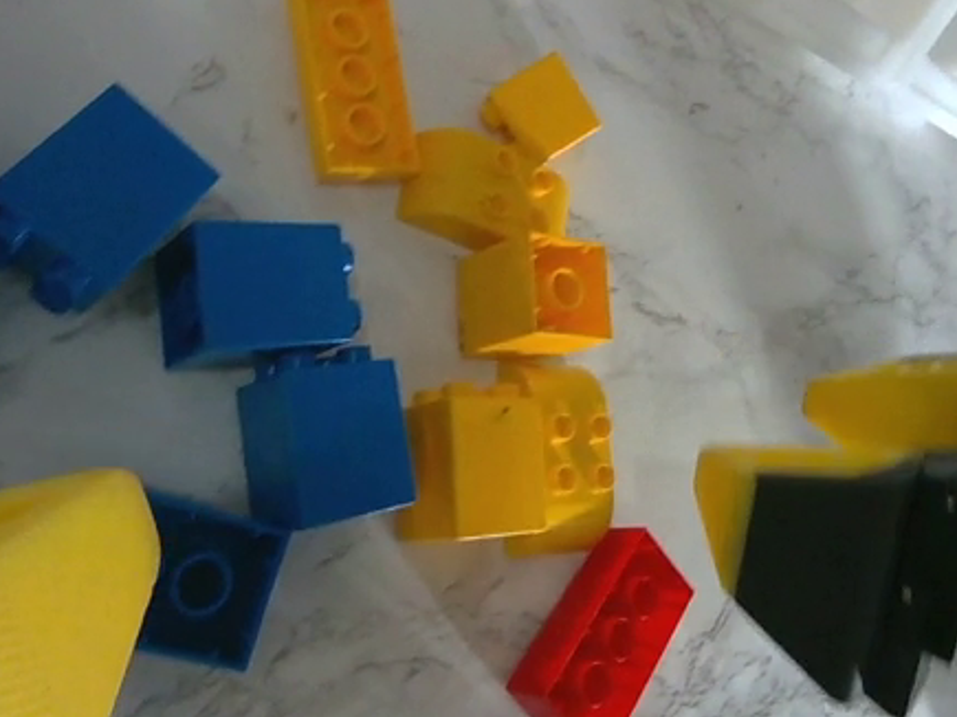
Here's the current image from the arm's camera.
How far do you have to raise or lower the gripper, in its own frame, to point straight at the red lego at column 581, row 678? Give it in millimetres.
You'd move 162 millimetres down.
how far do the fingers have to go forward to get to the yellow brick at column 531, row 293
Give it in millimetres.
145 millimetres.
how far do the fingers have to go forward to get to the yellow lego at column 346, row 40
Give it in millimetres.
200 millimetres.
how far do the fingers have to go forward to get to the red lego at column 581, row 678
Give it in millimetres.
90 millimetres.
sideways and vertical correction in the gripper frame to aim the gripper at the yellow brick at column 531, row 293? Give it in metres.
Move 0.017 metres left and 0.062 metres down.
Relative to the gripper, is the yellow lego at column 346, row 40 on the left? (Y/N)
Y
